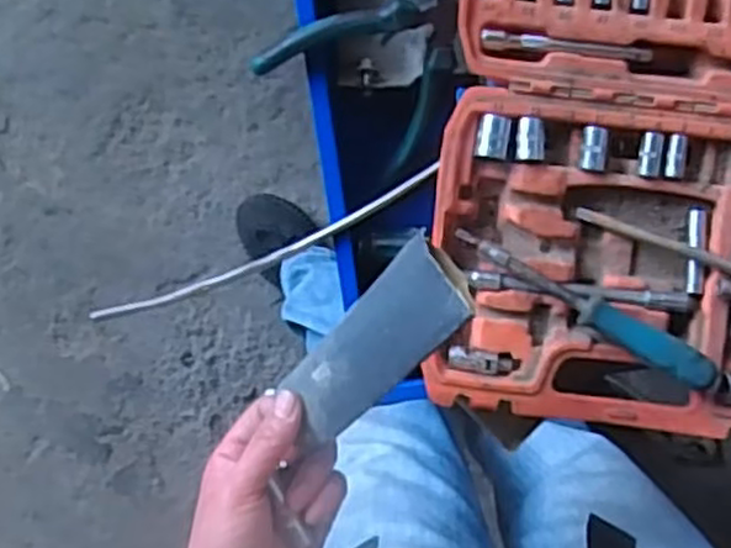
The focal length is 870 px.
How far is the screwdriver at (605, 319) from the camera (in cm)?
49.5
